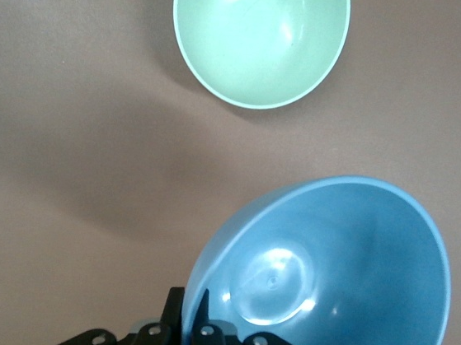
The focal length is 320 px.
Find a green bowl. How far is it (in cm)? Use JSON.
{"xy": [260, 52], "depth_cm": 28.5}
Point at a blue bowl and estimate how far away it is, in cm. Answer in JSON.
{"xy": [331, 264], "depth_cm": 19.1}
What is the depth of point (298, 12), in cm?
27.1
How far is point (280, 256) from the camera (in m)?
0.194
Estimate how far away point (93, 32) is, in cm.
27.7
